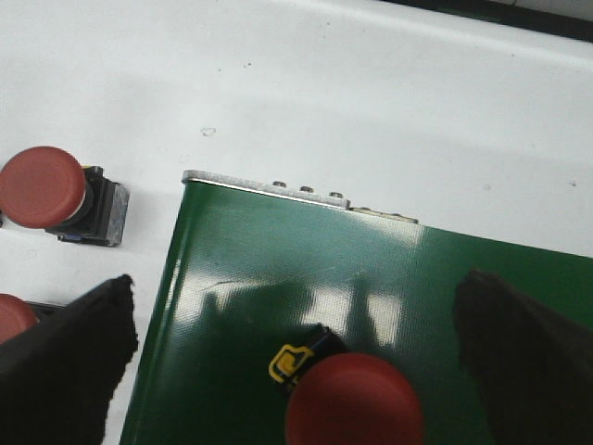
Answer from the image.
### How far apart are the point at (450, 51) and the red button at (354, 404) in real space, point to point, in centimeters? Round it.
around 25 centimeters

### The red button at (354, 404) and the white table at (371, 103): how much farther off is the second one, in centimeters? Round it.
around 16 centimeters

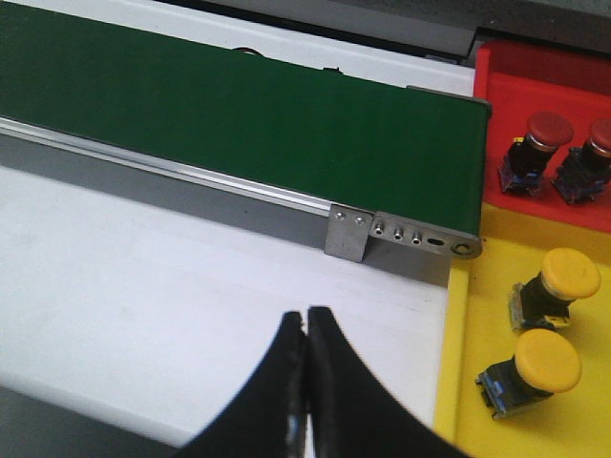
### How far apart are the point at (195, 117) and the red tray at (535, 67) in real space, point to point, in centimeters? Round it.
around 40 centimeters

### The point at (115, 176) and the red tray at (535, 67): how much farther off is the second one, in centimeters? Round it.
around 10 centimeters

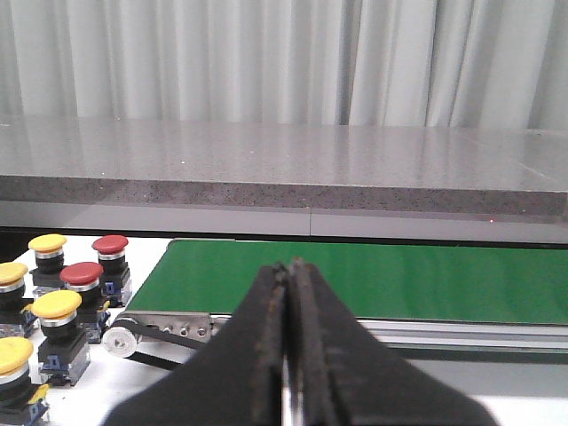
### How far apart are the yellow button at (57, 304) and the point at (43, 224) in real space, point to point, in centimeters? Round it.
around 39 centimeters

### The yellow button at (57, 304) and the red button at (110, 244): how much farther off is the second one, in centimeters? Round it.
around 12 centimeters

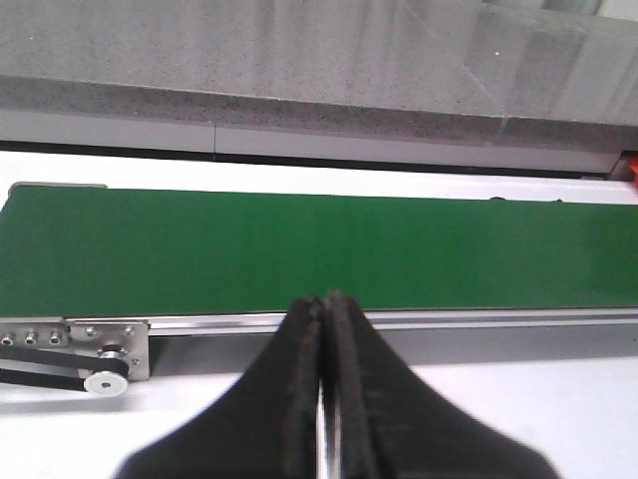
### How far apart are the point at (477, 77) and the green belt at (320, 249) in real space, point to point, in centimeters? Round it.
around 46 centimeters

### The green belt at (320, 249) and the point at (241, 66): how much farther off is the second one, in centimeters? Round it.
around 22 centimeters

